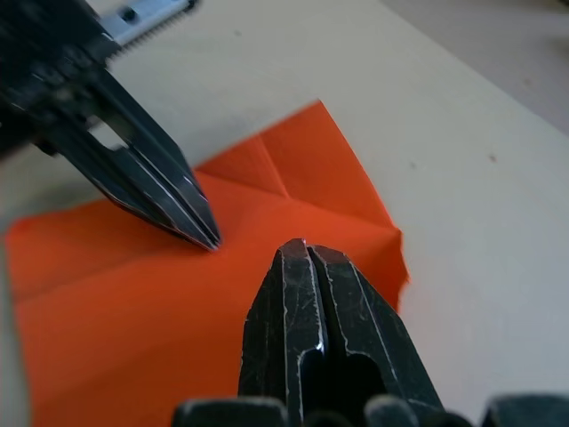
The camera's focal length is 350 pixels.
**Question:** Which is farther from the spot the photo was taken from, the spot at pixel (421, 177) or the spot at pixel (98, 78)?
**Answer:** spot at pixel (421, 177)

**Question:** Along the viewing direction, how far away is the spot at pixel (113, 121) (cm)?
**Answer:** 14

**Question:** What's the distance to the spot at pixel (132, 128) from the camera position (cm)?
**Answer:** 14

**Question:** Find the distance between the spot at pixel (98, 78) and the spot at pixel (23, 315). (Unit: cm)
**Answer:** 10

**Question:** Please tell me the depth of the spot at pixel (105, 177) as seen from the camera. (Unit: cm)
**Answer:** 13

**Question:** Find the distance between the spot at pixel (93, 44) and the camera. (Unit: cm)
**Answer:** 12

